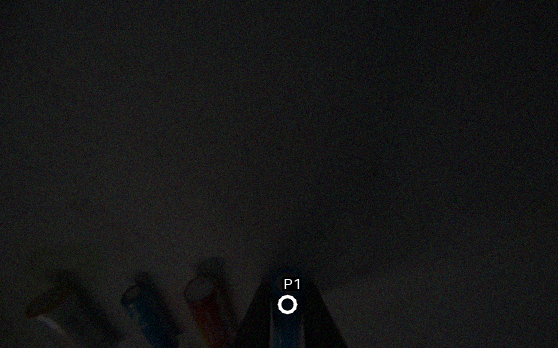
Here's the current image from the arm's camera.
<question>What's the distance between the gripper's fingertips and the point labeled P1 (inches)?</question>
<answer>0.6 in</answer>
